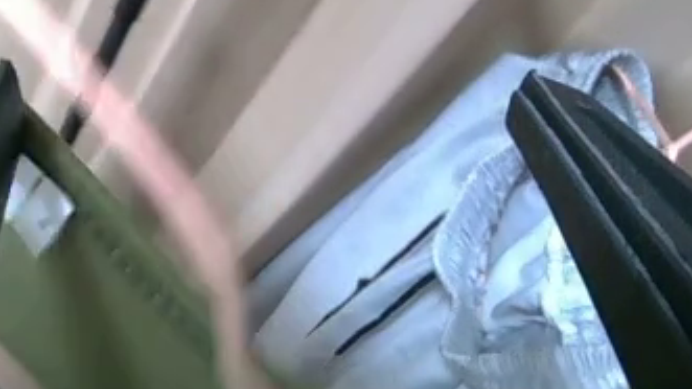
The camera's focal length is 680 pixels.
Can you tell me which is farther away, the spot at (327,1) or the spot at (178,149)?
the spot at (178,149)

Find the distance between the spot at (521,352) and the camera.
about 320 mm

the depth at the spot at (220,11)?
about 804 mm

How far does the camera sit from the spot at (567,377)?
about 308 mm

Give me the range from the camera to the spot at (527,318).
about 321 mm

